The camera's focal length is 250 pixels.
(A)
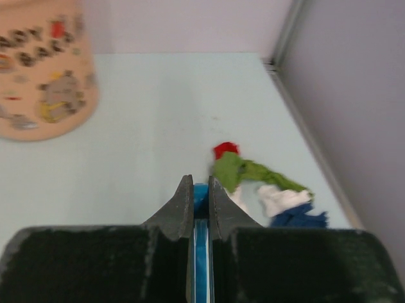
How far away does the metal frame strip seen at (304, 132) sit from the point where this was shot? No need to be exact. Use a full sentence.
The depth of the metal frame strip seen at (304, 132) is 21 inches.
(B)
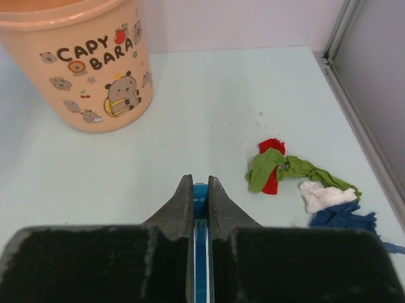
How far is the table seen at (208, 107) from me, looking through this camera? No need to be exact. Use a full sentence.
The table seen at (208, 107) appears at a camera distance of 21 inches.
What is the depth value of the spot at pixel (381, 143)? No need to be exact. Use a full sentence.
The distance between the lens and the spot at pixel (381, 143) is 20 inches.
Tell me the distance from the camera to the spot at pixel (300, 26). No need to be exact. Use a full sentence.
From the lens, the spot at pixel (300, 26) is about 24 inches away.
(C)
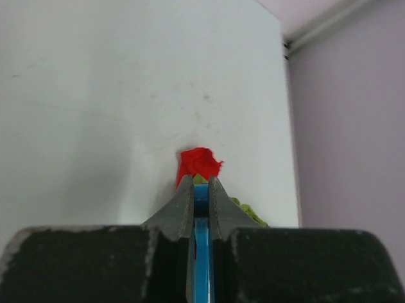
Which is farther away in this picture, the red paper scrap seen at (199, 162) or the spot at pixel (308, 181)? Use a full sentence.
As for the red paper scrap seen at (199, 162) and the spot at pixel (308, 181), the farther away is the spot at pixel (308, 181).
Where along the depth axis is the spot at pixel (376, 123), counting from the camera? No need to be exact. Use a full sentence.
The distance between the camera and the spot at pixel (376, 123) comes out to 15 inches.
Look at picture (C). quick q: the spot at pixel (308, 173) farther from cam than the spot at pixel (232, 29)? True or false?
True.
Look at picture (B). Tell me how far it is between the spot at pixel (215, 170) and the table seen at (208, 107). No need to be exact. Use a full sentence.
The distance from the spot at pixel (215, 170) to the table seen at (208, 107) is 6 inches.
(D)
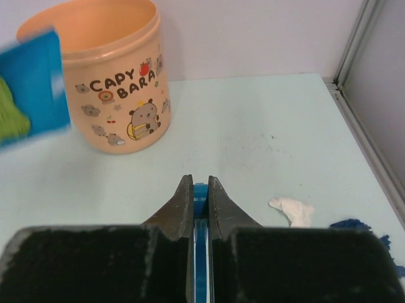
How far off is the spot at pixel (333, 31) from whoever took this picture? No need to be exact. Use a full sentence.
Looking through the camera, the spot at pixel (333, 31) is about 24 inches away.
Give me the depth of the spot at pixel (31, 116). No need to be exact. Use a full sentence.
Seen from the camera, the spot at pixel (31, 116) lies at a depth of 9 inches.
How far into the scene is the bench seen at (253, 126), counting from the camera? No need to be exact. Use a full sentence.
From where the picture was taken, the bench seen at (253, 126) is about 22 inches away.
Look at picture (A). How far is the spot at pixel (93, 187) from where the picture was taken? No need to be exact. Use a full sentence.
The camera sees the spot at pixel (93, 187) at a depth of 15 inches.
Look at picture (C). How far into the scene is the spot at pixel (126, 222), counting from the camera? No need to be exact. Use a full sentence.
The spot at pixel (126, 222) sits 8 inches from the camera.
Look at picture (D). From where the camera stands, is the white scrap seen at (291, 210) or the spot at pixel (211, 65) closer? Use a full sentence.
Of the two, the white scrap seen at (291, 210) and the spot at pixel (211, 65), the one nearest the camera is the white scrap seen at (291, 210).
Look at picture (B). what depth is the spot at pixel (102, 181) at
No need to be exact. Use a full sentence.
The camera sees the spot at pixel (102, 181) at a depth of 17 inches.
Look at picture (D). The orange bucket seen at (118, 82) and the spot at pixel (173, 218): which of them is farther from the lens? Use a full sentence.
Of the pair the orange bucket seen at (118, 82) and the spot at pixel (173, 218), the one farther out is the orange bucket seen at (118, 82).
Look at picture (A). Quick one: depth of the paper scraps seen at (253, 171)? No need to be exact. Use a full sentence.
The distance from the camera to the paper scraps seen at (253, 171) is 16 inches.
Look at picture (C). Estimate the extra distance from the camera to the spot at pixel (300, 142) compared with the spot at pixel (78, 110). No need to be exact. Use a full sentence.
Subtracting the depth of the spot at pixel (78, 110) from that of the spot at pixel (300, 142) gives 10 inches.
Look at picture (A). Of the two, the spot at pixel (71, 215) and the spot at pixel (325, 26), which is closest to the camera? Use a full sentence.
Of the spot at pixel (325, 26) and the spot at pixel (71, 215), the one nearer the lens is the spot at pixel (71, 215).
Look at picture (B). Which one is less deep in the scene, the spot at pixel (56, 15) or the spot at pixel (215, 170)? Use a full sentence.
The spot at pixel (56, 15) and the spot at pixel (215, 170) differ in depth, and the closer of them is the spot at pixel (56, 15).
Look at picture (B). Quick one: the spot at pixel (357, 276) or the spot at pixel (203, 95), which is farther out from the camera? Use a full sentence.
As for the spot at pixel (203, 95) and the spot at pixel (357, 276), the farther away is the spot at pixel (203, 95).
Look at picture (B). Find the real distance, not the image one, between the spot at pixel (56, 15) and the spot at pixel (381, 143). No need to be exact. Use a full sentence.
The Euclidean distance from the spot at pixel (56, 15) to the spot at pixel (381, 143) measures 23 inches.
